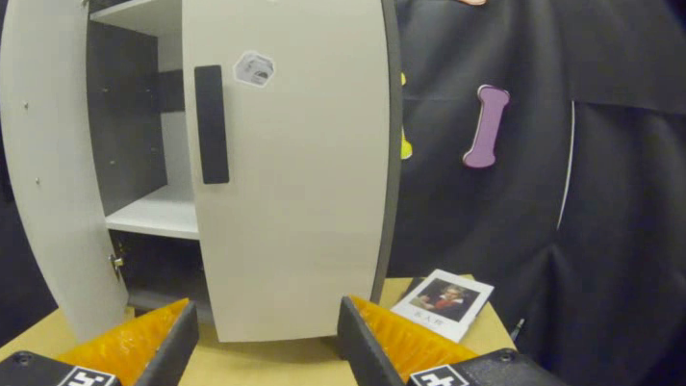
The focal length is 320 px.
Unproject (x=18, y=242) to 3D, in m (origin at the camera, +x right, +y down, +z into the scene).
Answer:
(-0.857, 0.172, 0.474)

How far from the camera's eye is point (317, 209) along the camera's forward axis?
38.7cm

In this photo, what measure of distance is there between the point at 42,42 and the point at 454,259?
128.0 cm

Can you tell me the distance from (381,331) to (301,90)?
11.74 inches

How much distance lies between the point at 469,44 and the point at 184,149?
3.026 ft

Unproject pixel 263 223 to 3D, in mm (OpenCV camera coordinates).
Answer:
(-98, 44, 373)

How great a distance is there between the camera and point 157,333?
0.316 ft

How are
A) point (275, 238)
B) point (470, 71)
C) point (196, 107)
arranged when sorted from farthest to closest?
point (470, 71)
point (275, 238)
point (196, 107)

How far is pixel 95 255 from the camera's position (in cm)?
41.9

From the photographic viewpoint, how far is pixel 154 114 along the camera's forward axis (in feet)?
2.015

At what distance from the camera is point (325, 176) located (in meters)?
0.376

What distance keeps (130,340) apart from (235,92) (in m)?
0.298

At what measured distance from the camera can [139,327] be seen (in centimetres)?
9.5

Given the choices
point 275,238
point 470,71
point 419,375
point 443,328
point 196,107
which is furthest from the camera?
point 470,71

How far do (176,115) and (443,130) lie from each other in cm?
76.1

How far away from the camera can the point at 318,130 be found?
0.355m

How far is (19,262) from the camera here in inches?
18.50

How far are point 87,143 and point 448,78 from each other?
3.145ft

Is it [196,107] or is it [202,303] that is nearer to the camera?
[196,107]

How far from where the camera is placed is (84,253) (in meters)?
0.383

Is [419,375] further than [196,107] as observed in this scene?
No

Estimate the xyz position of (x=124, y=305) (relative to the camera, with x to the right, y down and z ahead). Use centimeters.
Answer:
(-45.0, 28.9, 50.1)

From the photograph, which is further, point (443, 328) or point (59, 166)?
point (443, 328)
